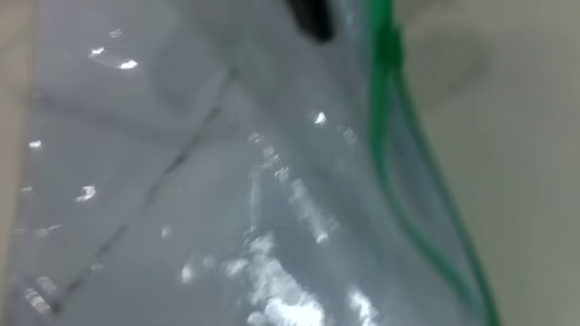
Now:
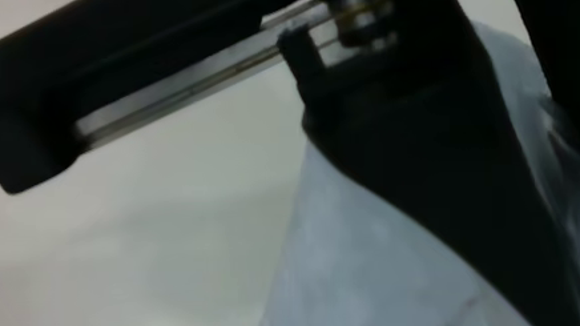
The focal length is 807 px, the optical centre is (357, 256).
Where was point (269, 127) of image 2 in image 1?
out of view
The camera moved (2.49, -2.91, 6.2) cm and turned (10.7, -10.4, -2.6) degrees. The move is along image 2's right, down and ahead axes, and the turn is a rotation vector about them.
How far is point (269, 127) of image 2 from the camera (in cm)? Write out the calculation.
Match in image 1: out of view, so can't triangulate
Depth by eye ≈ 39.8 cm
